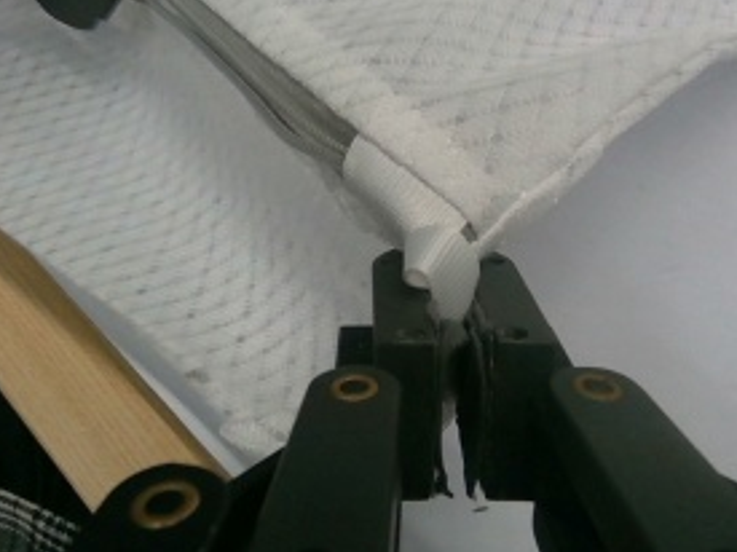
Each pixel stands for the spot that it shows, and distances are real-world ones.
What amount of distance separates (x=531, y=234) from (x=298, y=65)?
81 mm

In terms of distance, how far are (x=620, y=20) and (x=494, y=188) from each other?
4.09 inches

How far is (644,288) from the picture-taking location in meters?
0.15

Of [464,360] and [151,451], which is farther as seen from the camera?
[151,451]

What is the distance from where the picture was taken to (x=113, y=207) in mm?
173

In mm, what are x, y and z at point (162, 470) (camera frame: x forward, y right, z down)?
(61, -21, 20)

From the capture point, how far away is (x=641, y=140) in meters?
0.17

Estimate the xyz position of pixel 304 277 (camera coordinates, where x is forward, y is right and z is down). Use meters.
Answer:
(0.150, -0.016, 0.000)

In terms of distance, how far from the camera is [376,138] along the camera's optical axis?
10.0 centimetres

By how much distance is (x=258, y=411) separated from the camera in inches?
5.24

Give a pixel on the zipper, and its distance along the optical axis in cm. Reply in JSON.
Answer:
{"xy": [250, 54], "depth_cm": 12.5}

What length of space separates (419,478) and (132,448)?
0.11 meters

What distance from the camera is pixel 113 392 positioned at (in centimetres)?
17.1

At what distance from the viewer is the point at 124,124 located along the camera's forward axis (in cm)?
18.7

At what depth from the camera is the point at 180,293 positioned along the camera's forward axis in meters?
0.15

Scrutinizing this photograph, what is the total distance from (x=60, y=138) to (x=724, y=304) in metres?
0.20

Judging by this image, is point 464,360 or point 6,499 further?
point 6,499
